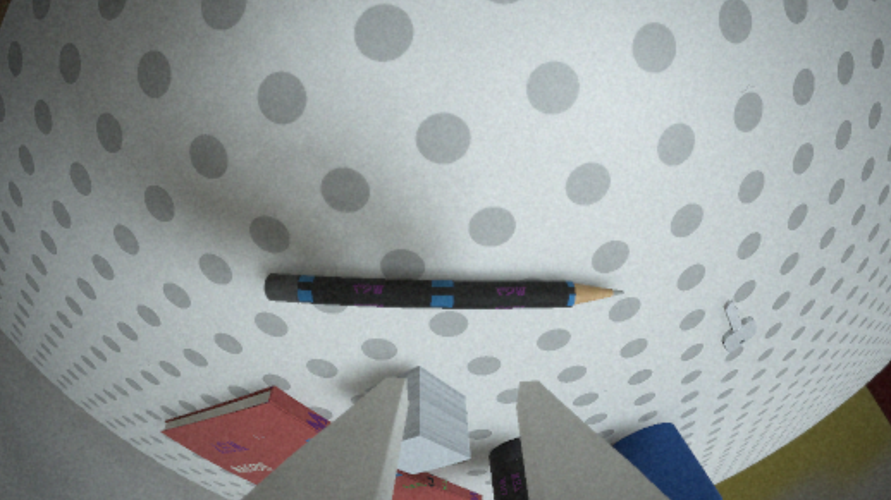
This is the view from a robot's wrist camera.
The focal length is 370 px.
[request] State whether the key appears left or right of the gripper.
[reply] right
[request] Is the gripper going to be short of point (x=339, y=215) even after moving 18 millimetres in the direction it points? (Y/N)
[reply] Y
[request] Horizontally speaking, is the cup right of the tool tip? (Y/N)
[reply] Y
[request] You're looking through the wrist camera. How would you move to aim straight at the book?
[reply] 111 millimetres to the left / 90 millimetres down
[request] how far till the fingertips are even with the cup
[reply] around 67 millimetres
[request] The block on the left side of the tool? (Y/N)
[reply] Y
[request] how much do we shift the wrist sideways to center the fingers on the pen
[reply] 11 millimetres to the left
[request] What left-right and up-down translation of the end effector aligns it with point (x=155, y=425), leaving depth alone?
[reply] 274 millimetres to the left / 148 millimetres down
